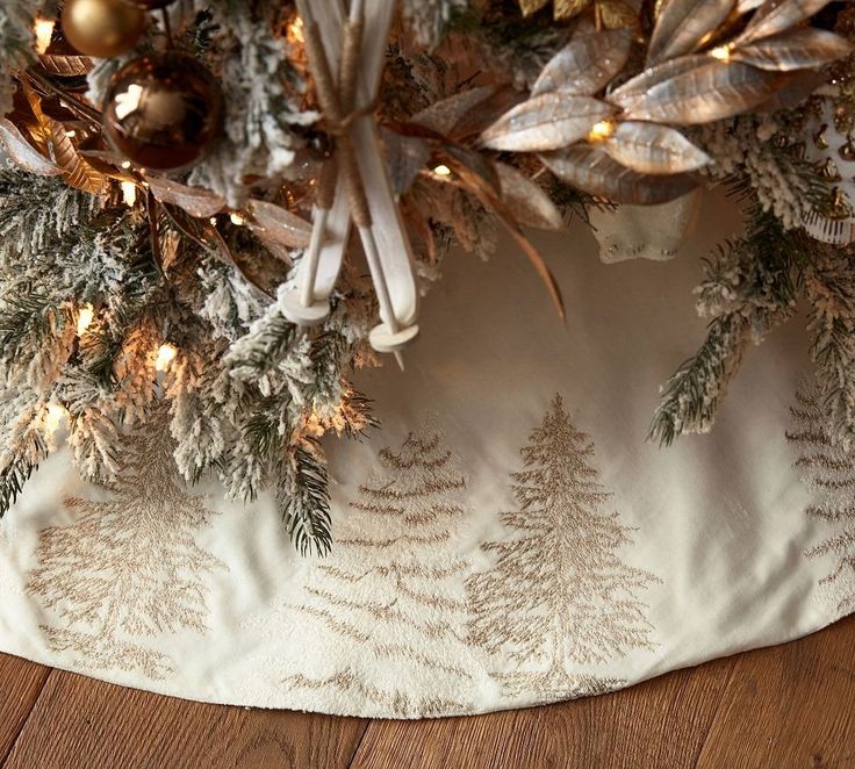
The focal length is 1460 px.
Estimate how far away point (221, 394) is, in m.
1.29
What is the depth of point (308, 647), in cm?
144.0
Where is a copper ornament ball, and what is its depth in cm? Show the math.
Pixel: (164, 112)
Edges: (105, 131), (221, 92)
Size in the image = sqrt((221 - 105)^2 + (131 - 92)^2) = 122 px
Physical size: about 8.3 cm
Distance from the camera = focal length * physical size / size in the image = 1460 * 8.3 / 122 = 99.3 cm
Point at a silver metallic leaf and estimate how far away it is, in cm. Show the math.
Pixel: (706, 94)
Edges: (626, 112), (784, 77)
Size in the image = sqrt((784 - 626)^2 + (112 - 77)^2) = 162 px
Physical size: about 11.3 cm
Distance from the camera = focal length * physical size / size in the image = 1460 * 11.3 / 162 = 101.8 cm
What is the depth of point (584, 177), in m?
1.05
